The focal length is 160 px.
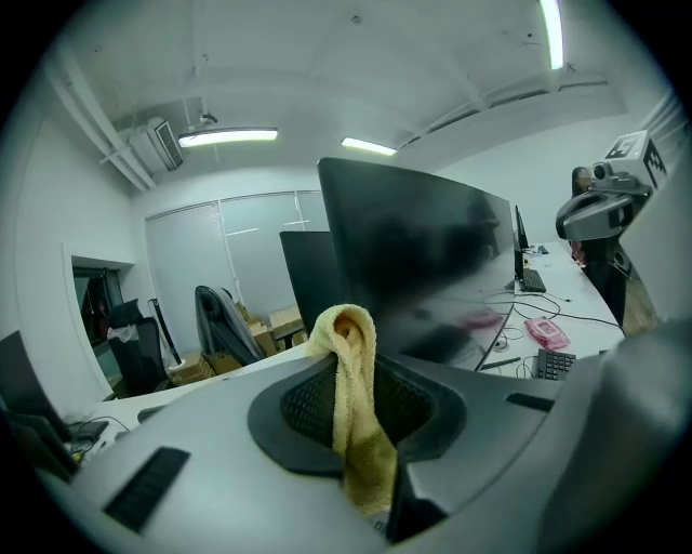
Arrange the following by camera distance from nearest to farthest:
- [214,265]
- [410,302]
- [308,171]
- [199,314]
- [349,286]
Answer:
[349,286]
[410,302]
[199,314]
[214,265]
[308,171]

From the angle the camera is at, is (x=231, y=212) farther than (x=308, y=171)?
No

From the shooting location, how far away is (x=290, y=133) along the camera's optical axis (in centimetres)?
236.5

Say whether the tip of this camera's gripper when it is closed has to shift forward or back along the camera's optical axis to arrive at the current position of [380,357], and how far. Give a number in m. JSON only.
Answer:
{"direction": "back", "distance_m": 0.023}

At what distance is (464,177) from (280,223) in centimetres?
366.6

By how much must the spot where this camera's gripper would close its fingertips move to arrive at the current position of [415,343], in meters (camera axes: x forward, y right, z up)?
(0.049, 0.064, -0.021)

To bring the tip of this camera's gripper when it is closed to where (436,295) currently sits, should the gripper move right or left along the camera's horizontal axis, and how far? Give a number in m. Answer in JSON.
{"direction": "right", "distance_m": 0.092}

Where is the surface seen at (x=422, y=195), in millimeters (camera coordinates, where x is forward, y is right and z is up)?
(155, 79, 83)

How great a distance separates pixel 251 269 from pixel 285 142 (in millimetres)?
2318

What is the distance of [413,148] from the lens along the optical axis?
3.357 metres

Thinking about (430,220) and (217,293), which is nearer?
(430,220)

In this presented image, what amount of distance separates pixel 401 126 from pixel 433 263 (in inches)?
160.19

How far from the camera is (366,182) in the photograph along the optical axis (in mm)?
123

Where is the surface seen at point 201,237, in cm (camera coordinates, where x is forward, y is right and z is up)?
(180.6, -203.3, 49.9)

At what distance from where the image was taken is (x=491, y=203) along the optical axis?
0.268 metres

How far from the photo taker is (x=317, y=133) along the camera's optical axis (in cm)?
264.2

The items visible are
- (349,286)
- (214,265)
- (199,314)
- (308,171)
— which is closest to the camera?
(349,286)

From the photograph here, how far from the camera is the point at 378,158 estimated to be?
138.01 inches

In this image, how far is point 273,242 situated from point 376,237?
2.545 metres

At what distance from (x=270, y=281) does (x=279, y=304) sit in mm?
378

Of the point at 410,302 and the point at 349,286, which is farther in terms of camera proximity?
the point at 410,302

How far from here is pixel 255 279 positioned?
2219 mm

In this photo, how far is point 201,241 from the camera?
180.9cm

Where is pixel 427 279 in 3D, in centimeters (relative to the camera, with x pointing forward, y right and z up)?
(16.2, 8.4, -0.7)

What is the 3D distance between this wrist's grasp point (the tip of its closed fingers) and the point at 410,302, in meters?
0.071

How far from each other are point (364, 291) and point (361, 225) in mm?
51

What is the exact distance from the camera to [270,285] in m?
2.337
